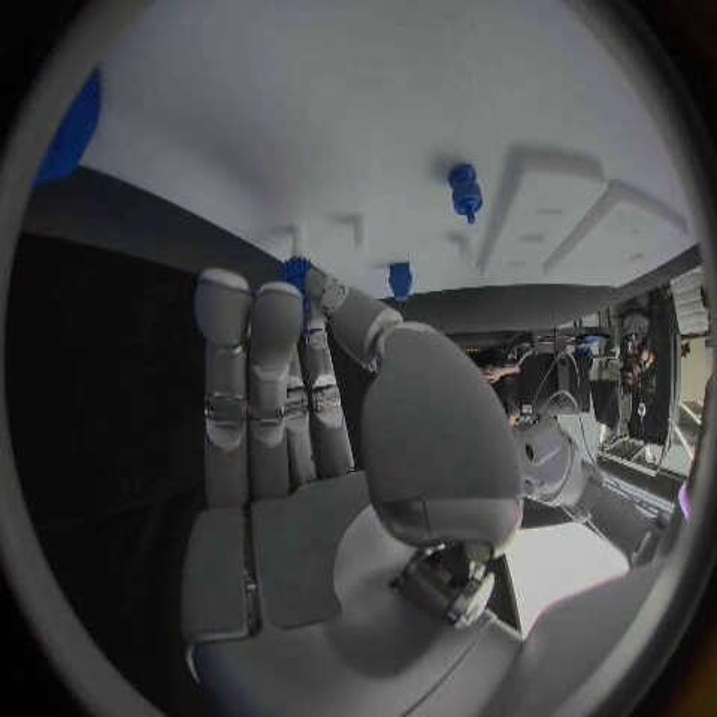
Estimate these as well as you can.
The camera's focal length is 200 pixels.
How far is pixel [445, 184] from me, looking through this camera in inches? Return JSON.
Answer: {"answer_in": 3.2}
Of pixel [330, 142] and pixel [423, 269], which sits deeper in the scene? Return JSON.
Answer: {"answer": "pixel [423, 269]"}
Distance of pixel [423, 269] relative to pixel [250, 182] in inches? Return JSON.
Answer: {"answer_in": 5.9}
